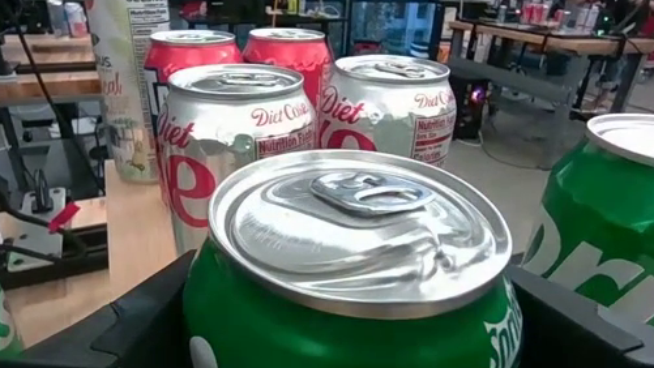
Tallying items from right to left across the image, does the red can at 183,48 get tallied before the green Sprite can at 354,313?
No
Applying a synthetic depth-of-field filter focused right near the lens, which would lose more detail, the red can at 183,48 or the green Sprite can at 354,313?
The red can
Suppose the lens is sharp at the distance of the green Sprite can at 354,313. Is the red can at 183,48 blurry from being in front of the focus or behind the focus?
Behind the focus
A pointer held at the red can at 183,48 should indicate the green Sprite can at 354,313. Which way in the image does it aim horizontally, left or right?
Right
